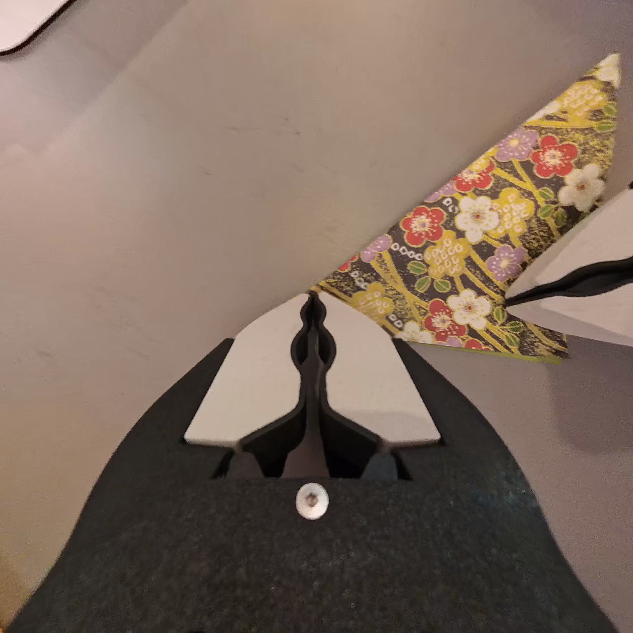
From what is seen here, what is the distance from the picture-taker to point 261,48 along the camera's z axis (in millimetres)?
162

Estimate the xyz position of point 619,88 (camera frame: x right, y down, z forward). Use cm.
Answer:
(16.2, -12.1, 14.2)

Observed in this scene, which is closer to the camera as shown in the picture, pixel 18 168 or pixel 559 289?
pixel 559 289

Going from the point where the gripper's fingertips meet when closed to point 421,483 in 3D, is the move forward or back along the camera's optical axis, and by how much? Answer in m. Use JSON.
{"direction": "back", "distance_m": 0.088}

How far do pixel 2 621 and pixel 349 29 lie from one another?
1.278 ft

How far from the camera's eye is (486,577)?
40 mm

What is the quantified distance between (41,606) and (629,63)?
0.967 feet

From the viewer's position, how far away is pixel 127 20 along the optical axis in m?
0.17

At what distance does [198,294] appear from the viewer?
0.503ft

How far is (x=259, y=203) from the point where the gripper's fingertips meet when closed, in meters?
0.07

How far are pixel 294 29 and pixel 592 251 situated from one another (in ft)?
0.66

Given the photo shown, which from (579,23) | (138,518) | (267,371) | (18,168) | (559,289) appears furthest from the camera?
(18,168)

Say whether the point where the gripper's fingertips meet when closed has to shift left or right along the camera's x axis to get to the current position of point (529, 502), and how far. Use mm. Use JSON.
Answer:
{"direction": "right", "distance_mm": 43}

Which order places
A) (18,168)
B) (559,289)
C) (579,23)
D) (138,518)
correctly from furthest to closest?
1. (18,168)
2. (579,23)
3. (559,289)
4. (138,518)

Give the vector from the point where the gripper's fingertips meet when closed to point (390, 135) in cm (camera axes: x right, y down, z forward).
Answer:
(4.3, -9.3, 0.8)

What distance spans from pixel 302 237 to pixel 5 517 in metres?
0.23

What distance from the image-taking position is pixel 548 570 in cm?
4.4

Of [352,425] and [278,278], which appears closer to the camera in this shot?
[352,425]

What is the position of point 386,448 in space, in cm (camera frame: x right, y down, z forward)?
(1.6, 3.1, 6.2)

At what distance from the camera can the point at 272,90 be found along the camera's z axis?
160 millimetres

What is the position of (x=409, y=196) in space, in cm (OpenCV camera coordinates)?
(5.2, -6.7, 14.7)

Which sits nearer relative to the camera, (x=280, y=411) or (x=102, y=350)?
(x=280, y=411)

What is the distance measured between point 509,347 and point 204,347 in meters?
0.16

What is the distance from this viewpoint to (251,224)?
154 mm

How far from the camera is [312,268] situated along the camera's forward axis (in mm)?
149

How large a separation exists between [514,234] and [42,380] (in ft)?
0.89

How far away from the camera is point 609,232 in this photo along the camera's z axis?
0.327ft
